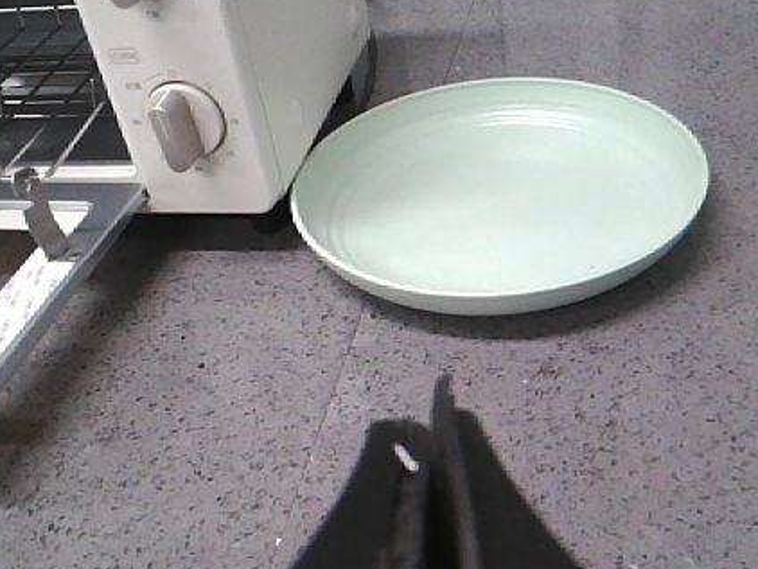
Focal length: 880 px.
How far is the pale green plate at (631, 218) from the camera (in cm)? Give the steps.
Actual span: about 18.8 cm
Edge pixels: (290, 196), (706, 196)
Apparent span = 706 - 290 = 416 px
Distance = focal length * actual span / apparent span = 880 * 18.8 / 416 = 39.8 cm
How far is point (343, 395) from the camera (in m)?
0.349
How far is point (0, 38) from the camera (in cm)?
62.3
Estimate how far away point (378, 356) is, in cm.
36.5
